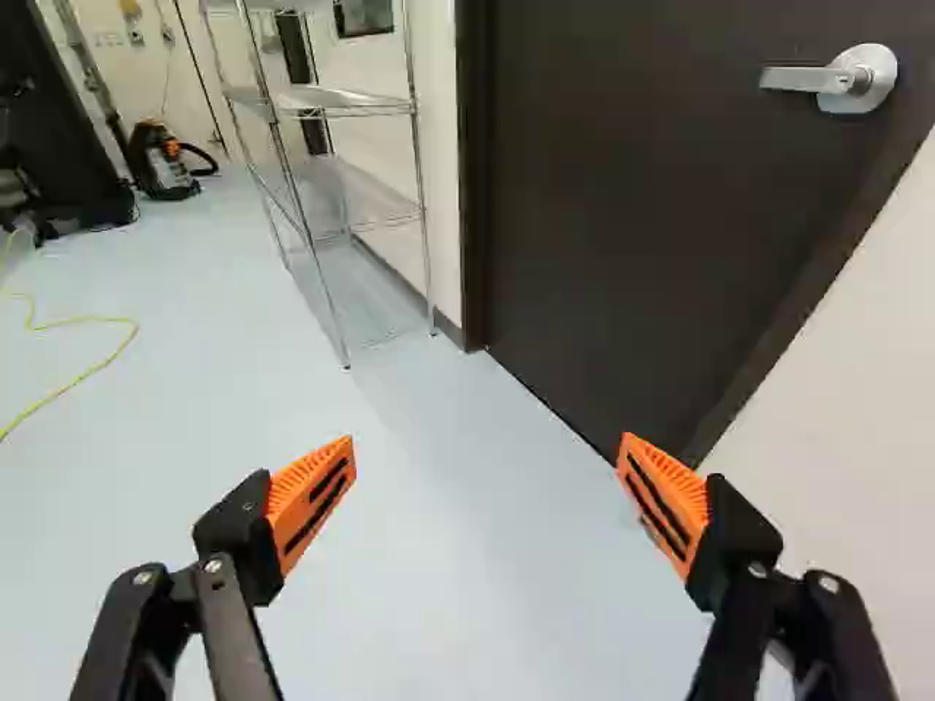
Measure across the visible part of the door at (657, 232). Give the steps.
Physical span ~ 86.9 cm
Edges: (490, 232), (865, 232)
Span in pixels = 865 - 490 = 375 px
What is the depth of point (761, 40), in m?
0.460
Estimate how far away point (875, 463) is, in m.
0.497
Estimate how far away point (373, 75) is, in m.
1.208
